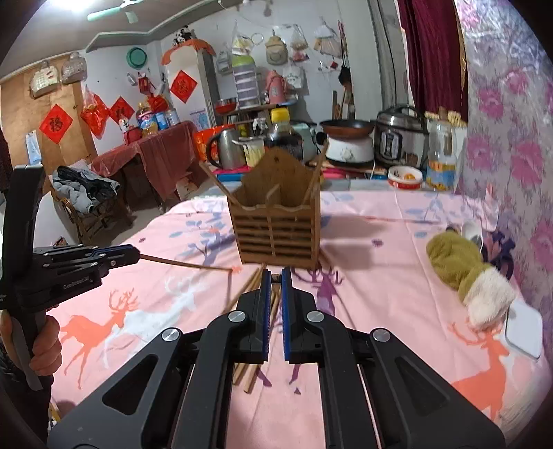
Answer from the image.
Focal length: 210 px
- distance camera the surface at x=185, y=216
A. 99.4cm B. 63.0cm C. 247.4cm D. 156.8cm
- B.
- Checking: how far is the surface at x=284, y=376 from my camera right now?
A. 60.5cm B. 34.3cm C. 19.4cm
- C.
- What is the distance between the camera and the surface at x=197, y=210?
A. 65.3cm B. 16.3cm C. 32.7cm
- A.
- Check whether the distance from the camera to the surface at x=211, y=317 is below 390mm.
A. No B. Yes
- B.
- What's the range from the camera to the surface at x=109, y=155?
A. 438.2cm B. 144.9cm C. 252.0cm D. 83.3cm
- B.
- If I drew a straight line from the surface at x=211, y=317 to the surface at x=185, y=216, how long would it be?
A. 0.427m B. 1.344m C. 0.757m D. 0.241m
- A.
